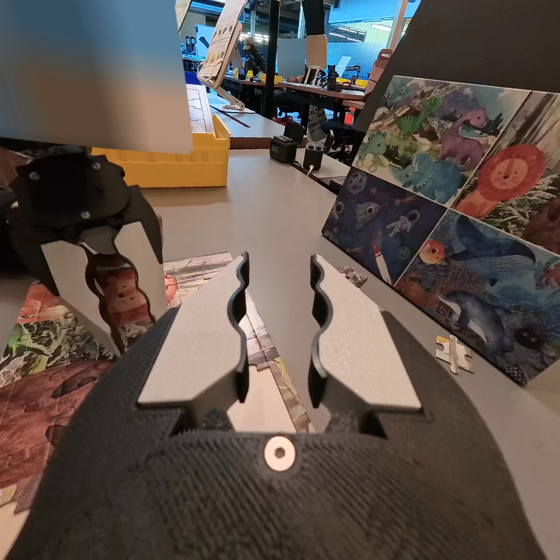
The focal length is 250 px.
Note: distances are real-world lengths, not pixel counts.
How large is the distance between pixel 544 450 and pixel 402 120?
351mm

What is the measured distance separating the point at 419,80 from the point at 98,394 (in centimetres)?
40.3

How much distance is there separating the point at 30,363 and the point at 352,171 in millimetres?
414

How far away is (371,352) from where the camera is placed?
0.249ft

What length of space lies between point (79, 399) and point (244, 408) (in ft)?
0.40

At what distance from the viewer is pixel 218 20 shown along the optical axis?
112.5 cm

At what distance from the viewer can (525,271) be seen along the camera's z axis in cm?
23.0

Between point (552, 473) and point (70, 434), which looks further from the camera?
point (552, 473)

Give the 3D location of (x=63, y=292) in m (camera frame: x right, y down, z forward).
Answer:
(-0.160, 0.009, 0.189)

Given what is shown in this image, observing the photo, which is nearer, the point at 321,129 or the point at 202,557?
the point at 202,557

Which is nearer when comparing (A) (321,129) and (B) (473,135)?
(B) (473,135)

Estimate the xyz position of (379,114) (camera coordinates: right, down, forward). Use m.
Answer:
(0.131, -0.217, 0.330)

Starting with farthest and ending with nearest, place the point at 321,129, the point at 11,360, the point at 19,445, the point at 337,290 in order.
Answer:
the point at 321,129 > the point at 11,360 > the point at 19,445 > the point at 337,290

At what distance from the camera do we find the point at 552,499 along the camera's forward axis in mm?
171

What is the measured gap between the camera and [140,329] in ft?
0.80

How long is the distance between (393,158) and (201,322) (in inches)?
13.21

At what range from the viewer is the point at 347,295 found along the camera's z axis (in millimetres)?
100

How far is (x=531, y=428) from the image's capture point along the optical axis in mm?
207

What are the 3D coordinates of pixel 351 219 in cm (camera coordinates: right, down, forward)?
(10.6, -9.0, 37.3)

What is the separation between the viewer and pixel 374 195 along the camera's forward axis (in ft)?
1.12

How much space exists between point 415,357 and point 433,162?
295mm

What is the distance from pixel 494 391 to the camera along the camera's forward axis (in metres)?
0.23

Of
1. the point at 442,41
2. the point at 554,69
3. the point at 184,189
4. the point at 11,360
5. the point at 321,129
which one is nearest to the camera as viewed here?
the point at 11,360
